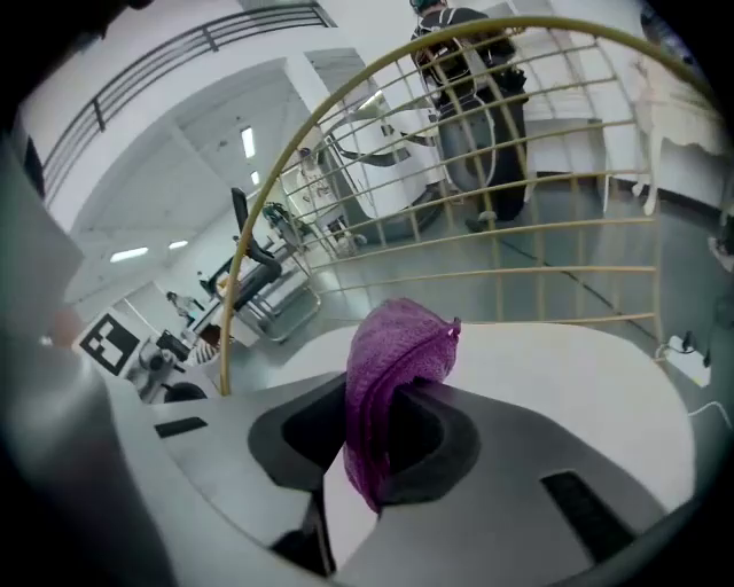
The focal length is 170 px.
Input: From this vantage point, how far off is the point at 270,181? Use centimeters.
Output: 20.5 cm
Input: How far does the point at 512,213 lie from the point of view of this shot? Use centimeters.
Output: 93.9 cm
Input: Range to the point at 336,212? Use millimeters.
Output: 2017 mm
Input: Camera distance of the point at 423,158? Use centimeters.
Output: 131.8 cm
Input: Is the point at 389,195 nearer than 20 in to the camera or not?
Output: no
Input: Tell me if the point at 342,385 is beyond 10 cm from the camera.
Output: no
